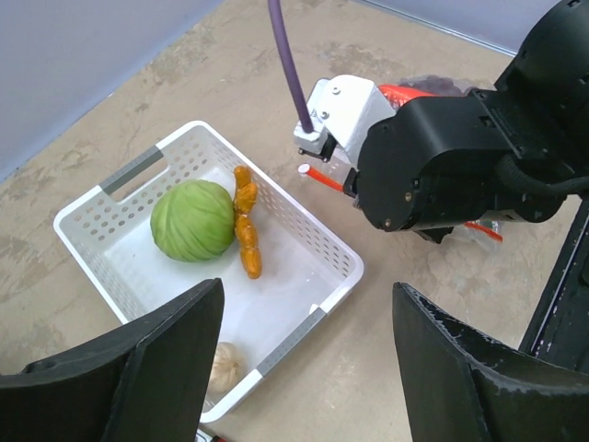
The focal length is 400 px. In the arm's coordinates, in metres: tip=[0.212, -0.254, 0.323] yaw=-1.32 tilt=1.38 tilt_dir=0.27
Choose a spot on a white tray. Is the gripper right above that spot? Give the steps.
White tray: pixel (279, 304)
Spot straight below the gripper: (339, 397)
Offset right in the image ≈ -0.068 m
Offset up in the image ≈ 0.100 m
Image right, in the arm's axes = (cos(yaw), sin(yaw)) = (cos(-1.32), sin(-1.32)) = (0.248, -0.969)
Image up, in the arm's axes = (-sin(yaw), cos(yaw)) = (0.969, 0.248)
Move = offset right × image right + offset up × image up = -0.068 × (0.248, -0.969) + 0.100 × (0.969, 0.248) = (0.080, 0.091) m
Goal = tip + move = (0.212, -0.254) + (0.080, 0.091) = (0.292, -0.163) m
Length of the move = √(0.080² + 0.091²) = 0.121 m
Lined up (within 0.02 m)? 0.121 ≥ 0.02, so no
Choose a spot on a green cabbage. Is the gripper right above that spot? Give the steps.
Green cabbage: pixel (192, 216)
Spot straight below the gripper: (339, 397)
Offset right in the image ≈ -0.154 m
Offset up in the image ≈ 0.170 m
Image right, in the arm's axes = (cos(yaw), sin(yaw)) = (cos(-1.32), sin(-1.32)) = (0.248, -0.969)
Image up, in the arm's axes = (-sin(yaw), cos(yaw)) = (0.969, 0.248)
Move = offset right × image right + offset up × image up = -0.154 × (0.248, -0.969) + 0.170 × (0.969, 0.248) = (0.127, 0.191) m
Goal = tip + move = (0.212, -0.254) + (0.127, 0.191) = (0.339, -0.063) m
Length of the move = √(0.127² + 0.191²) = 0.229 m
Lined up (within 0.02 m)? 0.229 ≥ 0.02, so no
